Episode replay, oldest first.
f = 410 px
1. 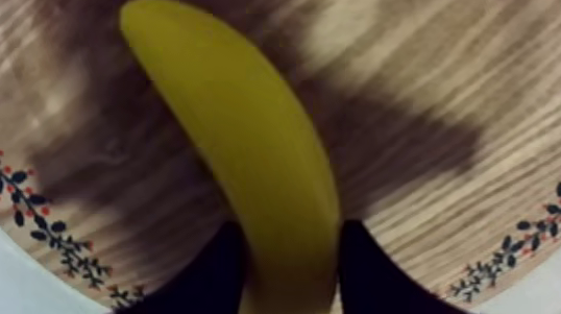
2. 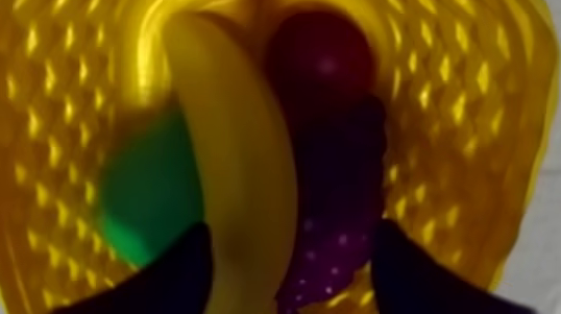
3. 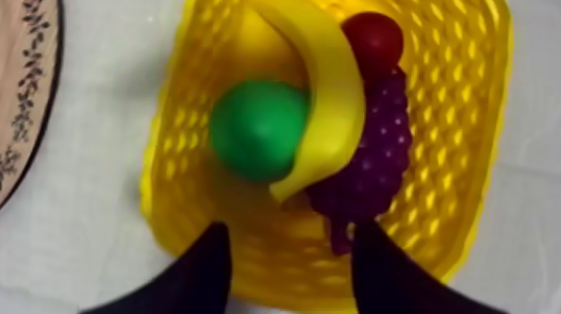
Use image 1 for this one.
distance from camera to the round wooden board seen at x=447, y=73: 12.2 cm
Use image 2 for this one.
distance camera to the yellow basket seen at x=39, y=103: 11.8 cm
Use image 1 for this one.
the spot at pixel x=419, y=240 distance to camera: 14.9 cm
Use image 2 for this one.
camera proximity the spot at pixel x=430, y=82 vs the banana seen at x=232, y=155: The banana seen at x=232, y=155
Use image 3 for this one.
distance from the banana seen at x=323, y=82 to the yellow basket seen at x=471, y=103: 9.4 cm
